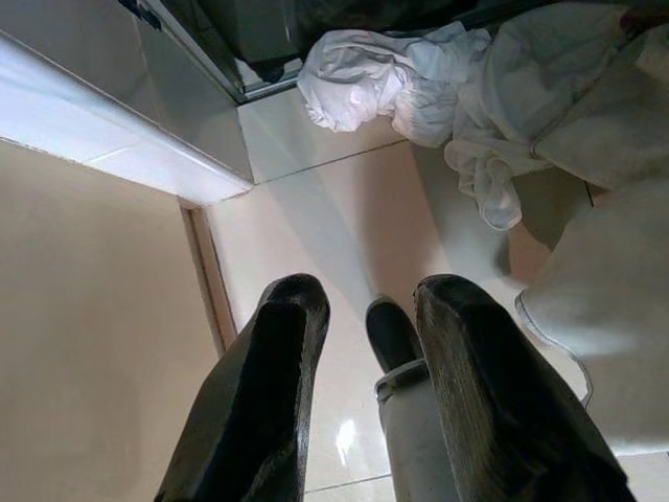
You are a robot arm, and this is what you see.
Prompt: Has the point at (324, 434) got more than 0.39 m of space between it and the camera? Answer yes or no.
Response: Yes.

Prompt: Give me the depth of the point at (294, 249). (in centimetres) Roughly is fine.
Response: I'd say 68 cm.

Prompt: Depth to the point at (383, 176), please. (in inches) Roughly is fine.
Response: Roughly 26 in.

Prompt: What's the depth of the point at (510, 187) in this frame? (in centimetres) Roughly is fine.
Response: Its depth is about 60 cm.

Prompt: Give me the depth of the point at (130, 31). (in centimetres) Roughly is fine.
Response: Approximately 36 cm.

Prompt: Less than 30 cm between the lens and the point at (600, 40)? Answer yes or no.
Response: No.

